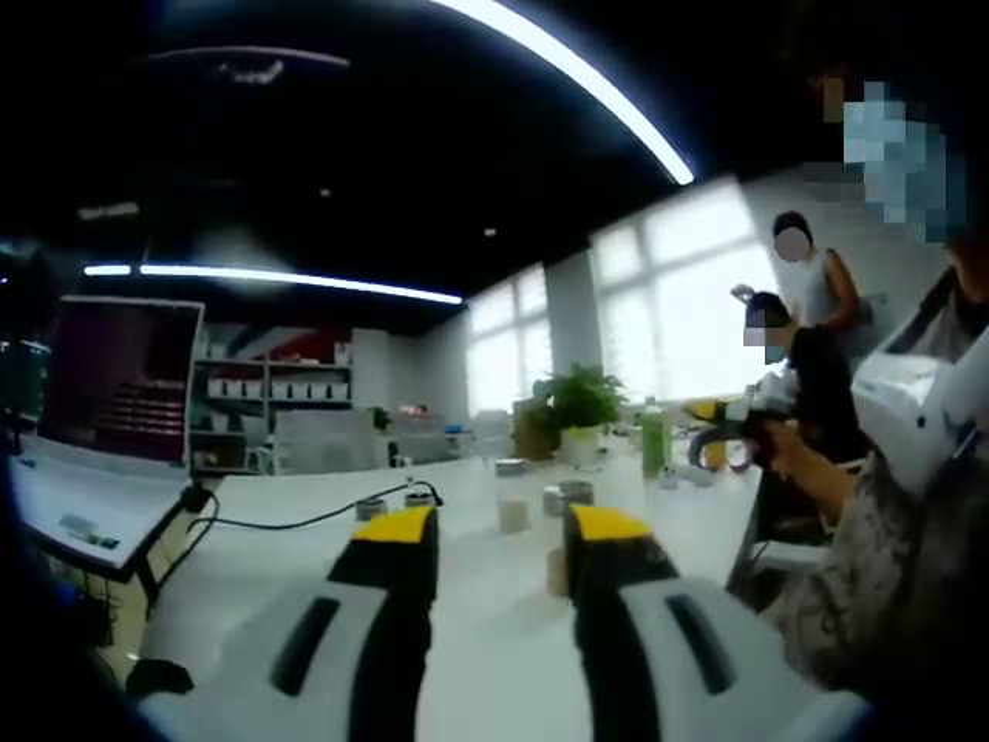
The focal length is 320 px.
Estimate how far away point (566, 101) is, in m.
1.655
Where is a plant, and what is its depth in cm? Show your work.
Location: (584, 398)
Edge pixels: (555, 419), (616, 377)
Size in pixels = sqrt((616 - 555)**2 + (419 - 377)**2) = 74 px
Physical size ~ 28.2 cm
Depth = focal length * physical size / size in pixels = 320 * 28.2 / 74 = 121.9 cm
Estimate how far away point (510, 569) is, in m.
0.354
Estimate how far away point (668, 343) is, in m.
2.460
